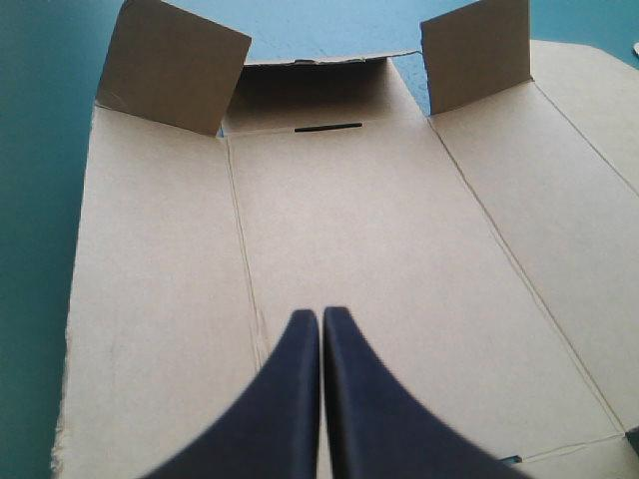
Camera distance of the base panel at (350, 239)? ~0.347 m
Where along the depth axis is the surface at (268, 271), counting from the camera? ~0.326 m
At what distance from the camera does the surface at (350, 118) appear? ~0.445 m
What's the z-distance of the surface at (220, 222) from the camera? ~0.351 m
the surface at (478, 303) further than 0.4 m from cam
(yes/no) No
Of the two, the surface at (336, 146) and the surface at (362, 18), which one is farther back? The surface at (362, 18)
